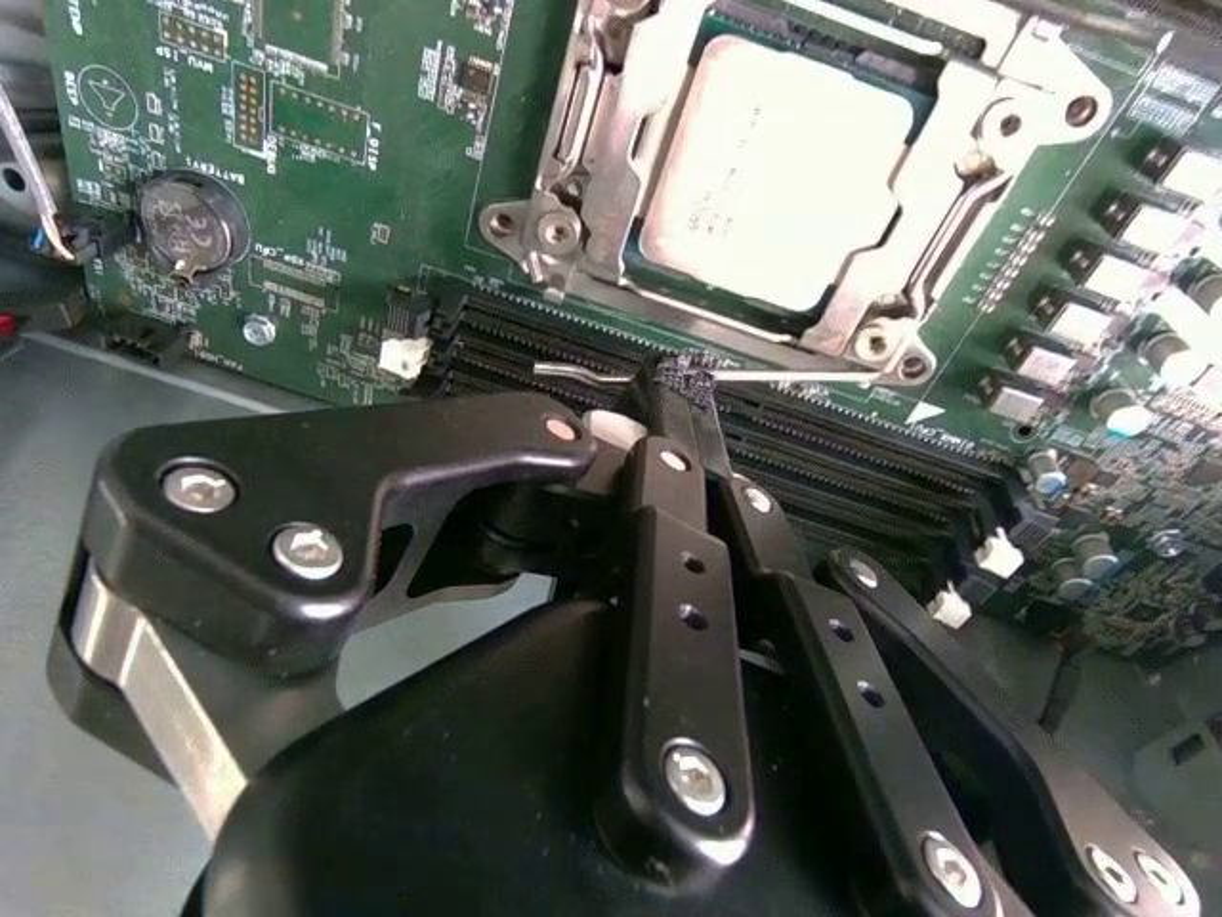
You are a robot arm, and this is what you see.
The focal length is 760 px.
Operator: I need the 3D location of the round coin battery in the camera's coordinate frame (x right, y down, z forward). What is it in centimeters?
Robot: -9.0, -5.0, 16.3
